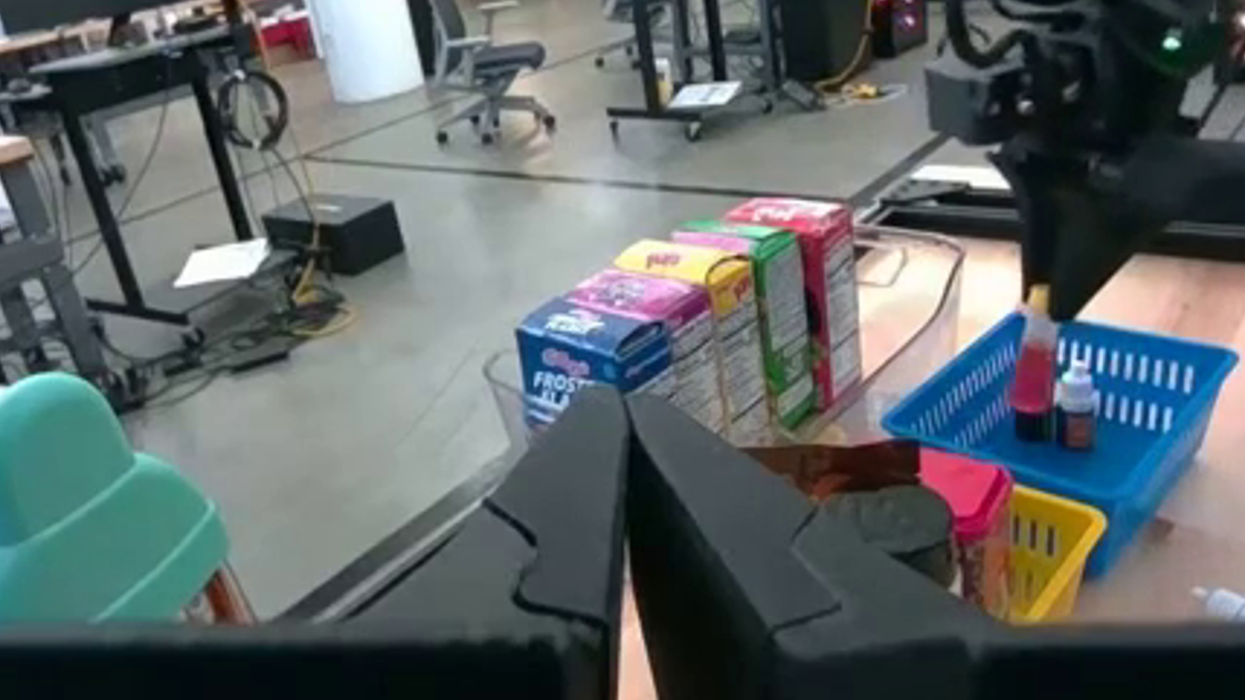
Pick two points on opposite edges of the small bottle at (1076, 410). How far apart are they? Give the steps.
Real size ≈ 4.5 cm
Endpoints: (1076, 361), (1076, 448)
Size in the image = 448 - 361 = 87 px
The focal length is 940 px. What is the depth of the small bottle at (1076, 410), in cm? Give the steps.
Depth = focal length × real size / size in the image = 940 × 4.5 / 87 = 48.6 cm
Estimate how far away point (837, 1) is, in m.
3.580
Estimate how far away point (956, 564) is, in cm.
31.4
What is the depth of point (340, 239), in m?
2.919
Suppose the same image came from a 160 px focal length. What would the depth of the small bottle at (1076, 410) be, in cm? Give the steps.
Depth = focal length × real size / size in the image = 160 × 4.5 / 87 = 8.3 cm
